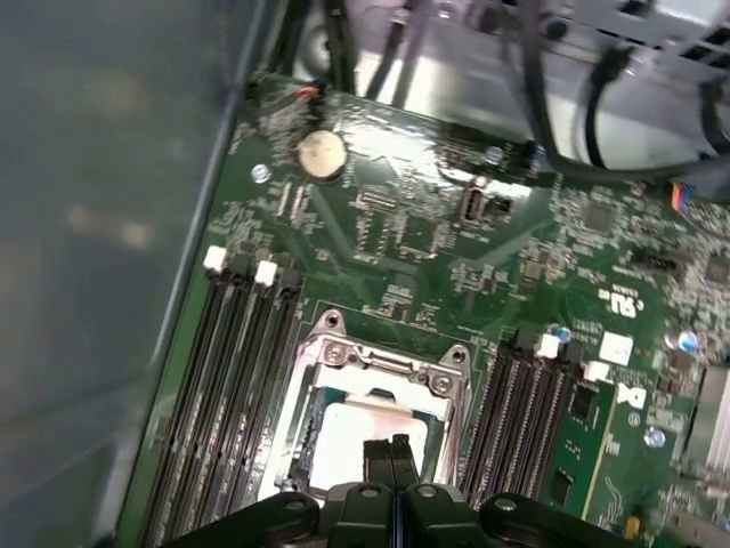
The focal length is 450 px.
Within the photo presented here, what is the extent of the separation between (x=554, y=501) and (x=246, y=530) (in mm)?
136

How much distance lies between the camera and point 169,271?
175 mm

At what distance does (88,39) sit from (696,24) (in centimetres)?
15.0

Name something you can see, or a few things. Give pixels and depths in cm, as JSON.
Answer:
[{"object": "green circuit board", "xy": [399, 234], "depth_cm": 19.4}, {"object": "cpu cover", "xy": [382, 368], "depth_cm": 18.7}]

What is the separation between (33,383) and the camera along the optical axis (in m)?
0.112

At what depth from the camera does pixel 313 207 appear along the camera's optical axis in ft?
0.636

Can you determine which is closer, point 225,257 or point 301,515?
point 301,515

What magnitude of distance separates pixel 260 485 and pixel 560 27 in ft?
0.802

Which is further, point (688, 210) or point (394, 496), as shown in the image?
point (688, 210)

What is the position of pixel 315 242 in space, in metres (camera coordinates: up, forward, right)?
(0.015, 0.193, -0.020)

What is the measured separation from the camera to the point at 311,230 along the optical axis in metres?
0.193

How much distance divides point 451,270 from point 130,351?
0.129 metres

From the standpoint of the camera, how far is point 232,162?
19.3cm

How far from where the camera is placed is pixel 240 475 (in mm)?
188

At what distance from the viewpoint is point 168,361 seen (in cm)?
18.9

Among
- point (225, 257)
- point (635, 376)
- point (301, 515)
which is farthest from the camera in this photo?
point (635, 376)

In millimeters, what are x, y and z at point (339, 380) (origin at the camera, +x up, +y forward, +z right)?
(-42, 185, -10)

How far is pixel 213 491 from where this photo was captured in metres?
0.187
